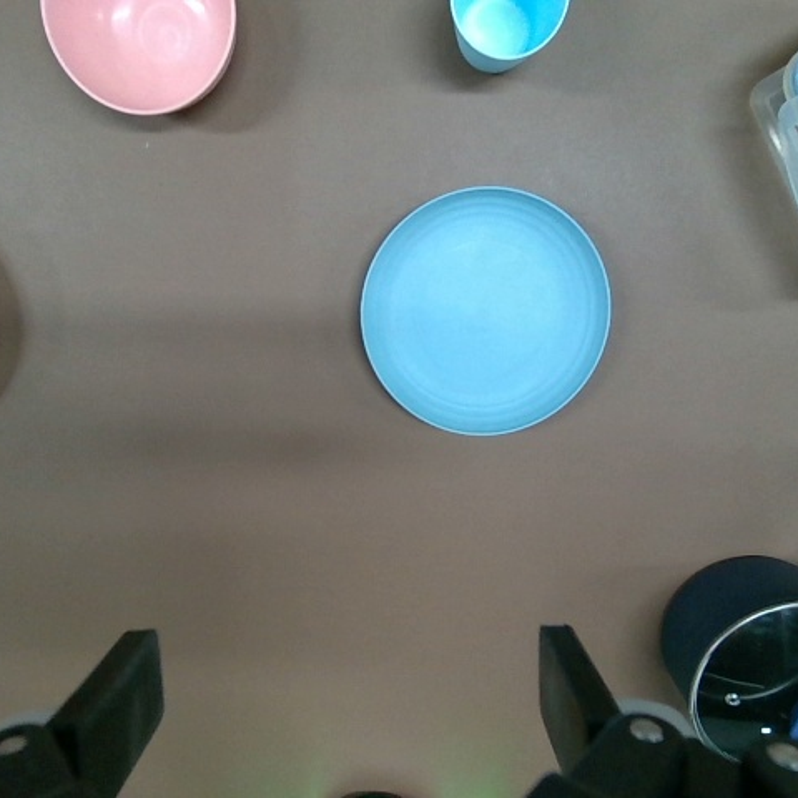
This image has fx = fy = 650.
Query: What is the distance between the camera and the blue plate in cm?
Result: That's 53.7 cm.
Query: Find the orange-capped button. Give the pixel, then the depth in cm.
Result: I don't see an orange-capped button.
